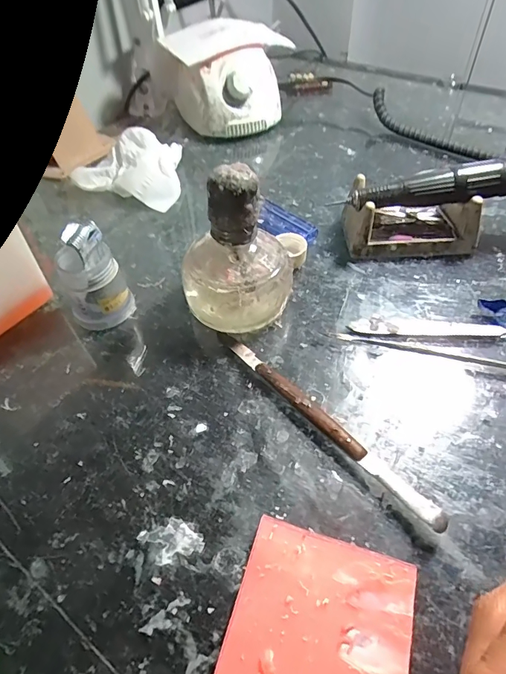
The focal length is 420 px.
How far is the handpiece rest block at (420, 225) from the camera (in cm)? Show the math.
Opposite edges: (342, 232), (480, 227)
Actual span across the line of sight ≈ 11.2 cm
Apparent span = √((480 - 342)² + (232 - 227)²) = 138 px
Depth = focal length × actual span / apparent span = 420 × 11.2 / 138 = 34.1 cm
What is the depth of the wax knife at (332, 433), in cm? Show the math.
Opposite edges: (227, 343), (446, 529)
Actual span across the line of sight ≈ 17.0 cm
Apparent span = √((446 - 227)² + (529 - 343)²) = 287 px
Depth = focal length × actual span / apparent span = 420 × 17.0 / 287 = 24.9 cm
